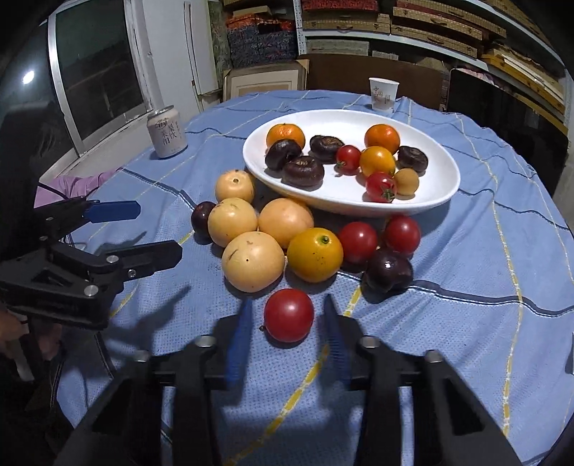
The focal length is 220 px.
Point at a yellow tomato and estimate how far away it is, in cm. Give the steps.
Pixel: (315, 251)
Opposite edges: (290, 267), (340, 242)
Apparent size = √((340 - 290)² + (267 - 242)²) = 56 px
Real size ≈ 3.5 cm
Depth = focal length × real size / apparent size = 220 × 3.5 / 56 = 13.8 cm
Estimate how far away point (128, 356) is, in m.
0.115
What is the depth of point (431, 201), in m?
0.146
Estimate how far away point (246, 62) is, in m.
1.219
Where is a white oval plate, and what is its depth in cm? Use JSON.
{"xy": [335, 199], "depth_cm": 15.2}
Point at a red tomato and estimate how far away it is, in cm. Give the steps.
Pixel: (290, 313)
Opposite edges: (263, 315), (313, 315)
Apparent size = 313 - 263 = 50 px
Real size ≈ 2.8 cm
Depth = focal length × real size / apparent size = 220 × 2.8 / 50 = 12.3 cm
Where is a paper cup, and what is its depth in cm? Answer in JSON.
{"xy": [383, 89], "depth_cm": 37.7}
